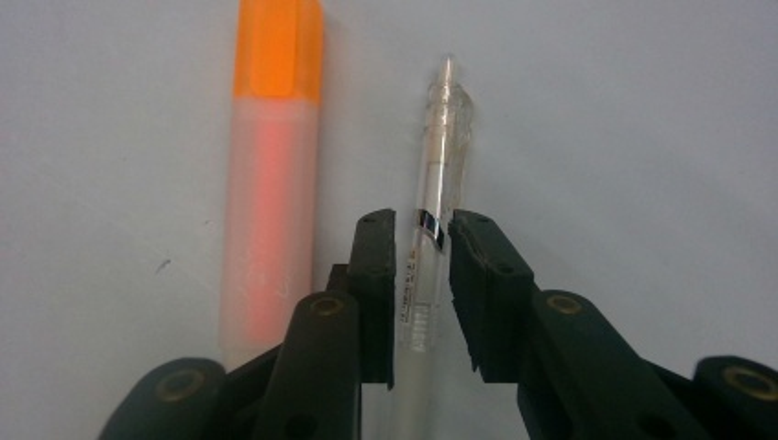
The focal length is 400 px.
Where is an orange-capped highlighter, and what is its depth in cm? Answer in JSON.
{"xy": [268, 233], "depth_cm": 11.5}
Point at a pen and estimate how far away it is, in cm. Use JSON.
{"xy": [450, 105], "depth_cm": 13.3}
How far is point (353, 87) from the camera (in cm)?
13.6
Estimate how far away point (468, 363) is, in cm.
13.0
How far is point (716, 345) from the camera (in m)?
0.137
